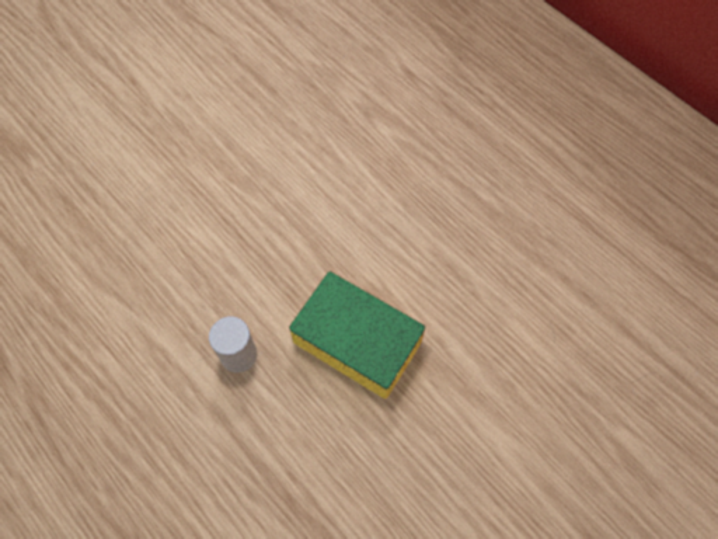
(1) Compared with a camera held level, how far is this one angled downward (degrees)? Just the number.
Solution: 65
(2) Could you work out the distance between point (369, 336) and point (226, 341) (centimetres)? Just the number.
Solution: 11.1
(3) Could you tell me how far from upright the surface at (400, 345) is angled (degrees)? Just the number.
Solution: 90
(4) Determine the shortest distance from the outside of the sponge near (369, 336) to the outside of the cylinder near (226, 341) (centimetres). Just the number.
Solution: 3.0
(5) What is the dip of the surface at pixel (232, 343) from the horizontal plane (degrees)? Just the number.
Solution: 1
